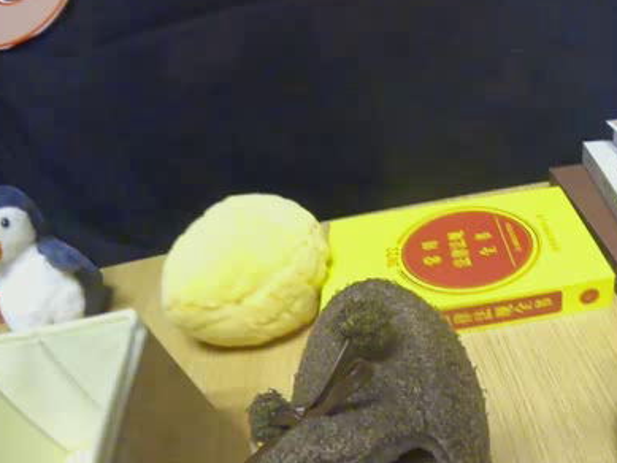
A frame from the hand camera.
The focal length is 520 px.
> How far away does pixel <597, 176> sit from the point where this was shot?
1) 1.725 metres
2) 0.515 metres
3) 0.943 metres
2
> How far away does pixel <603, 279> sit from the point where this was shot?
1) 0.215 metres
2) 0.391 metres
2
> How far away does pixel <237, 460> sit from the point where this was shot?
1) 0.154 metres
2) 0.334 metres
2
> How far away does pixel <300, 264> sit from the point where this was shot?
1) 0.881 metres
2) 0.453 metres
2
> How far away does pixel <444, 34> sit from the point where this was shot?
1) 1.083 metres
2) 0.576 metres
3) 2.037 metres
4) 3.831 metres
2
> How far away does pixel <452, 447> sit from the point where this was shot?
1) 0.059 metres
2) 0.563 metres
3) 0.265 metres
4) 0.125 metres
4
